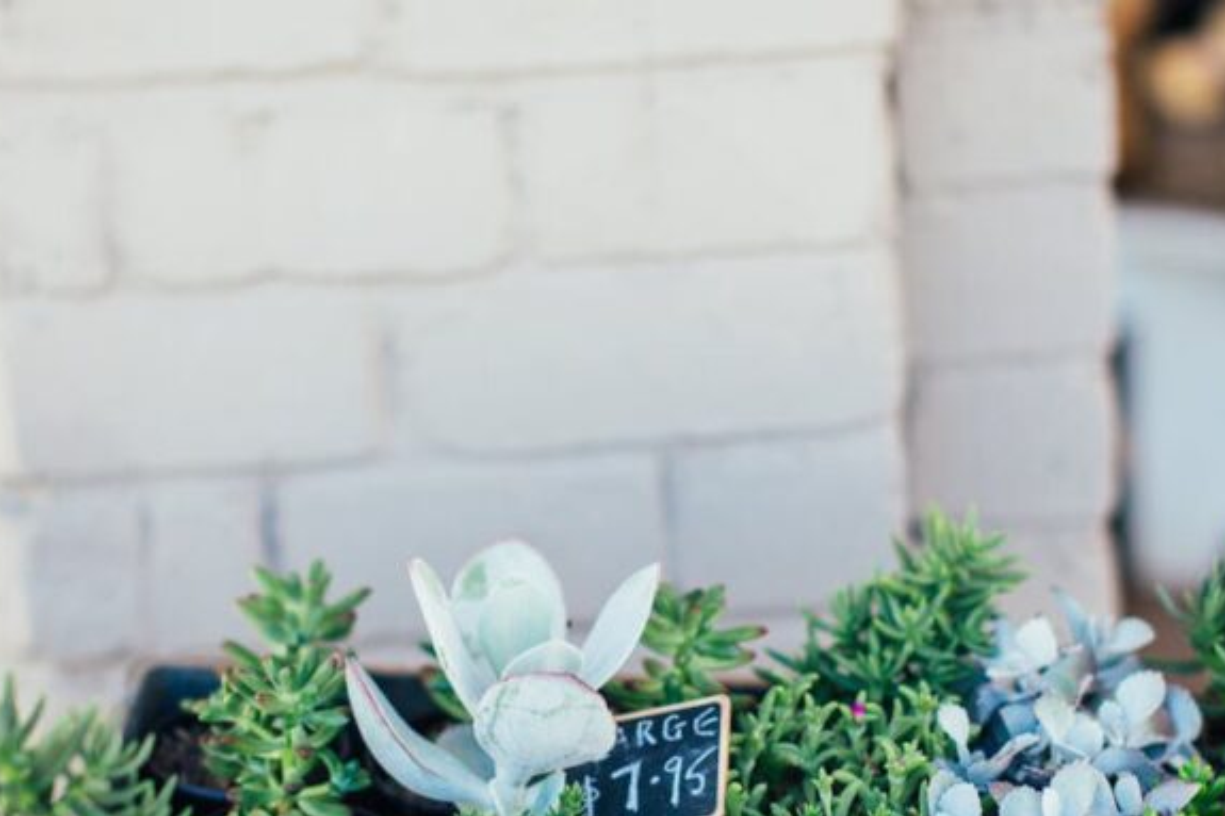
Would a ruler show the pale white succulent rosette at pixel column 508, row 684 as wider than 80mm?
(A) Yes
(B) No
A

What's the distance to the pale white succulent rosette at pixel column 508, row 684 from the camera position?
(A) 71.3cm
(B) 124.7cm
B

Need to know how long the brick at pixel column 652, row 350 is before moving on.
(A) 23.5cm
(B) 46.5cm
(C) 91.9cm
A

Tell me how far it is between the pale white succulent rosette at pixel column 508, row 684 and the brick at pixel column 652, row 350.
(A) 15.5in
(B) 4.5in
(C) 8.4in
A

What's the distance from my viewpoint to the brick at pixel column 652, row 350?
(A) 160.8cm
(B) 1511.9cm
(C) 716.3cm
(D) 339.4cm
A

